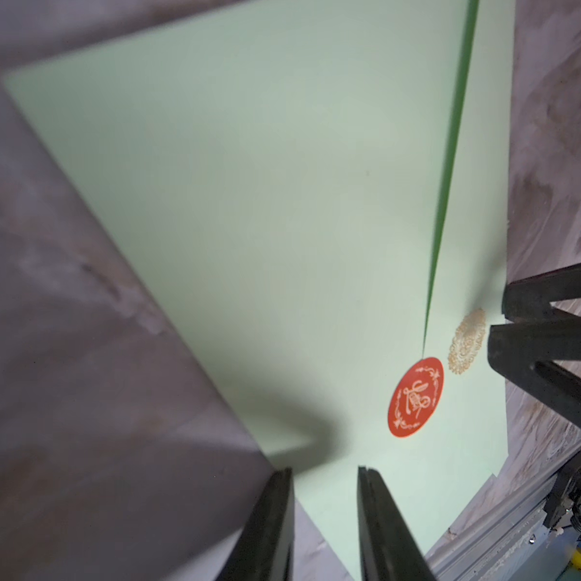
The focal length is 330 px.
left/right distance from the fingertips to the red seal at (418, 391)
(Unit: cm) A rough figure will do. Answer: Right 3 centimeters.
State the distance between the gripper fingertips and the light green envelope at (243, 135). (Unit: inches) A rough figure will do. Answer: 3 inches.
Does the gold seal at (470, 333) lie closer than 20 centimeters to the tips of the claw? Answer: Yes.
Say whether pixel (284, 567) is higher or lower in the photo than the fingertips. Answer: Lower.
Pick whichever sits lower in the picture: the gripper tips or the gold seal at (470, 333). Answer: The gripper tips.
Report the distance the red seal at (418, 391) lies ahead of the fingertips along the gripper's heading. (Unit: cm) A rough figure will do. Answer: 3 centimeters.
